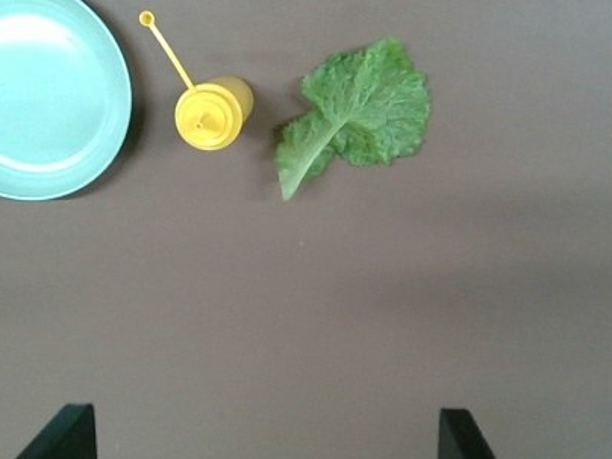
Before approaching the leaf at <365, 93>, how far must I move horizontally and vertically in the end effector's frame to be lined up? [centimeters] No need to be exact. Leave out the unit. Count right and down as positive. +6, -12
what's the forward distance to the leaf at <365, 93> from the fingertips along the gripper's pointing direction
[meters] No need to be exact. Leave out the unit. 0.38
